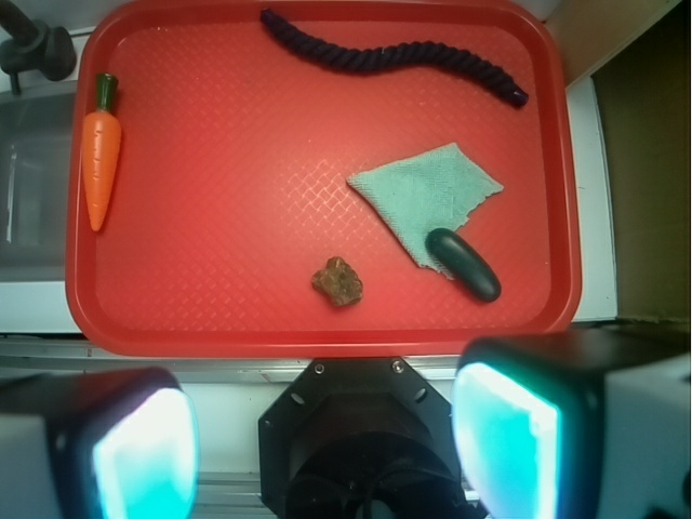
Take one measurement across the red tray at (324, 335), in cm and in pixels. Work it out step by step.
Real size ≈ 41.5 cm
Opposite edges: (70, 178), (573, 178)
Apparent size = 573 - 70 = 503 px
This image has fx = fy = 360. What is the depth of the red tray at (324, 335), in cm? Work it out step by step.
Distance from the camera = focal length · real size / apparent size = 360 · 41.5 / 503 = 29.7 cm
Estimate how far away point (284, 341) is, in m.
0.276
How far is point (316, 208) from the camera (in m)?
0.291
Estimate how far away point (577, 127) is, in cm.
30.6
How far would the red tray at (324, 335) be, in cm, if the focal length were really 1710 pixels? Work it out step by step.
Distance from the camera = focal length · real size / apparent size = 1710 · 41.5 / 503 = 141.1 cm
